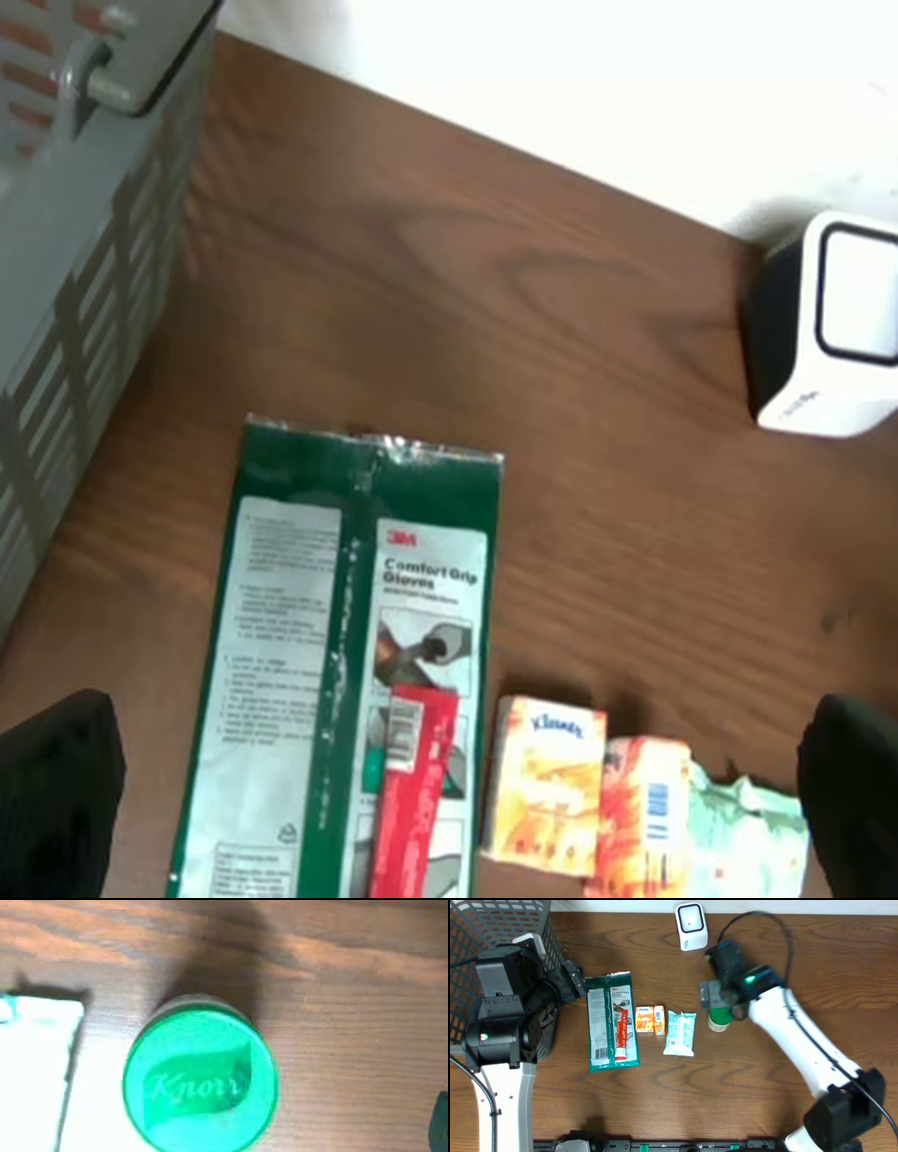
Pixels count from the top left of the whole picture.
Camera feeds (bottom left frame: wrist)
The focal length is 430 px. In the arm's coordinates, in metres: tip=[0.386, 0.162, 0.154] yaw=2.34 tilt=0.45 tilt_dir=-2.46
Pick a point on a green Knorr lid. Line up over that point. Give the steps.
Green Knorr lid: at (200, 1083)
Spot straight below the gripper: (197, 1065)
Gap right in the picture ≈ 0.002 m
Gap up in the picture ≈ -0.007 m
Picture right, in the arm's axes = (cos(yaw), sin(yaw)) = (cos(2.34), sin(2.34)) = (-0.696, 0.718)
Picture up, in the arm's axes = (-sin(yaw), cos(yaw)) = (-0.718, -0.696)
Move = gap right × picture right + gap up × picture up = 0.002 × (-0.696, 0.718) + (-0.007) × (-0.718, -0.696) = (0.004, 0.006) m
Goal = tip + move = (0.386, 0.162) + (0.004, 0.006) = (0.390, 0.168) m
Length of the move = √(0.004² + 0.006²) = 0.007 m
Lined up before moving (within 0.02 m)? 0.007 < 0.02, so yes
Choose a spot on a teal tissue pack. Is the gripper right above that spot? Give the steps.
Teal tissue pack: at (2, 1086)
Spot straight below the gripper: (197, 1065)
Gap right in the picture ≈ -0.106 m
Gap up in the picture ≈ -0.022 m
Picture right, in the arm's axes = (cos(yaw), sin(yaw)) = (cos(2.34), sin(2.34)) = (-0.696, 0.718)
Picture up, in the arm's axes = (-sin(yaw), cos(yaw)) = (-0.718, -0.696)
Move = gap right × picture right + gap up × picture up = -0.106 × (-0.696, 0.718) + (-0.022) × (-0.718, -0.696) = (0.090, -0.061) m
Goal = tip + move = (0.386, 0.162) + (0.090, -0.061) = (0.476, 0.101) m
Length of the move = √(0.090² + (-0.061)²) = 0.109 m
Lined up (within 0.02 m)? 0.109 ≥ 0.02, so no
